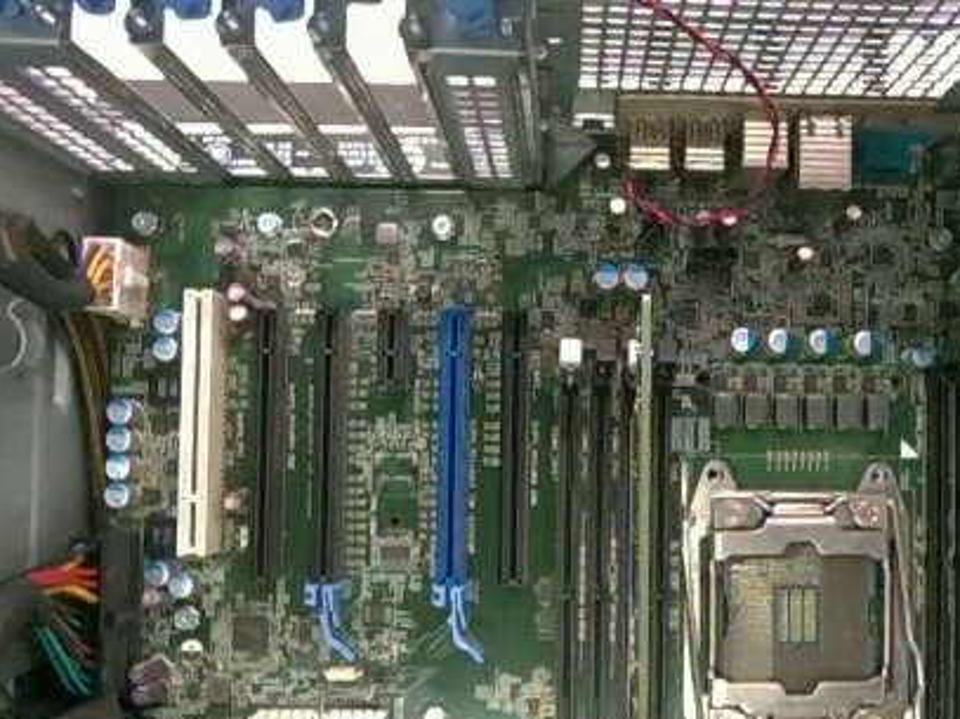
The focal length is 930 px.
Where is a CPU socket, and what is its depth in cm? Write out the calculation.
Pixel: (803, 651)
Edge pixels: (685, 612), (911, 612)
Span in pixels = 911 - 685 = 226 px
Physical span ≈ 7.8 cm
Depth = focal length × physical span / span in pixels = 930 × 7.8 / 226 = 32.1 cm
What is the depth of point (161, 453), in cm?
31.1
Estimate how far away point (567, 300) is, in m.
0.318
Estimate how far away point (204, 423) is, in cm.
29.8
